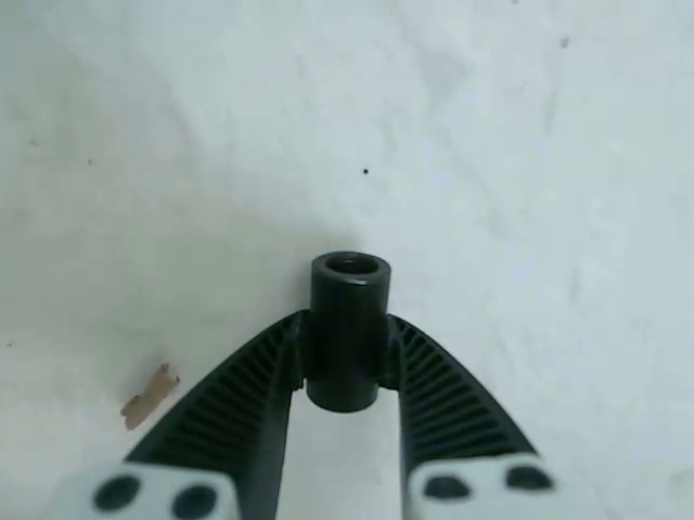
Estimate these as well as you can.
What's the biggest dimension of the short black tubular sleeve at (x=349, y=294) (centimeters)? 4.0cm
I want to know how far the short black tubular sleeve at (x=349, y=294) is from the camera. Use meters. 0.109m
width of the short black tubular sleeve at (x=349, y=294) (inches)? 0.8in
